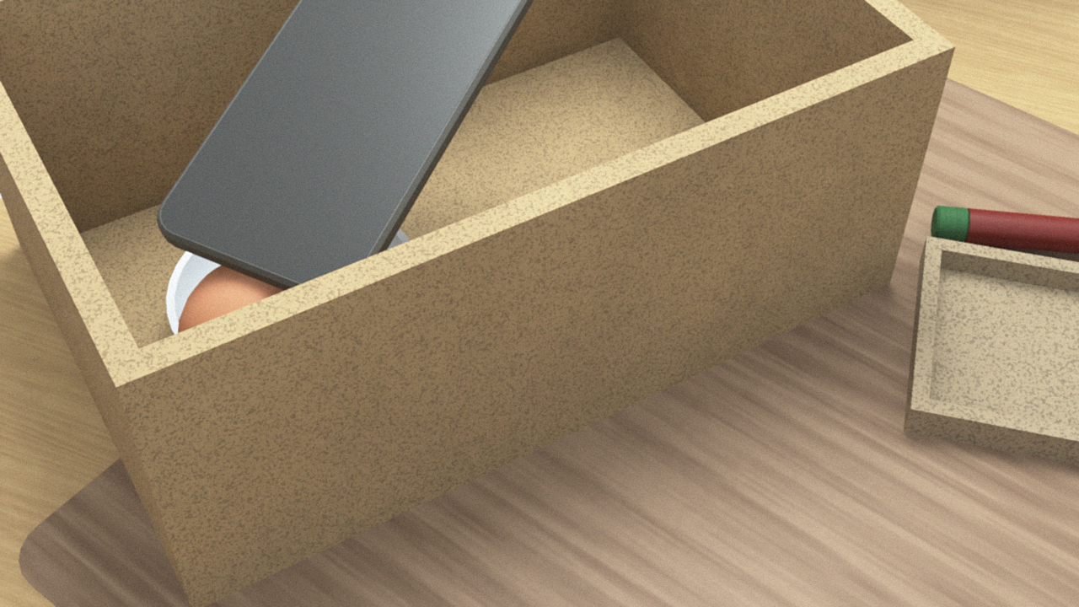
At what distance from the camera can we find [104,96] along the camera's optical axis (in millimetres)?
551

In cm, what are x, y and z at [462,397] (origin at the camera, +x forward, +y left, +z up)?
(47.3, 2.6, -3.1)

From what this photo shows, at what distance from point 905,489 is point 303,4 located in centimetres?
27.7

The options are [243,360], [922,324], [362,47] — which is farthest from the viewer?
[922,324]

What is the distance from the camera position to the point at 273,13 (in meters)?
0.567

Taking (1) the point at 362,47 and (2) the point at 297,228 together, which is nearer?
(2) the point at 297,228

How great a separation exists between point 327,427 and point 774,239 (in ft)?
0.576

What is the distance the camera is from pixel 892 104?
1.611 ft

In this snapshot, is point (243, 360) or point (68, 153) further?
point (68, 153)

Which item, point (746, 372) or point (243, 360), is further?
point (746, 372)

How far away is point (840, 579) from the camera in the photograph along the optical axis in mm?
483

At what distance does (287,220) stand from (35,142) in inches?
5.80

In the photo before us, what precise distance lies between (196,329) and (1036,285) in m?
0.345

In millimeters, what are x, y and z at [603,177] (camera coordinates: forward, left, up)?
(442, -20, 39)

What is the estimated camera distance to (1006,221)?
0.580 metres

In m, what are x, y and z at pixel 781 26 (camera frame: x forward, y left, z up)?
(0.557, -0.096, 0.109)

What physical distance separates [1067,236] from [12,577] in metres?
0.425

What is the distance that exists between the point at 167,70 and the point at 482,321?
0.638 ft

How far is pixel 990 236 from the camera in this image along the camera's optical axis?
0.582 meters

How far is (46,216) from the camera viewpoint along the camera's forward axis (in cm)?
42.9

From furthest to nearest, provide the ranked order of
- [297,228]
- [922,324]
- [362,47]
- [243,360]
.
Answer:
1. [922,324]
2. [362,47]
3. [297,228]
4. [243,360]

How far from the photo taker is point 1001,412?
0.528 metres

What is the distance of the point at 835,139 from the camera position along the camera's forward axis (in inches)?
19.17
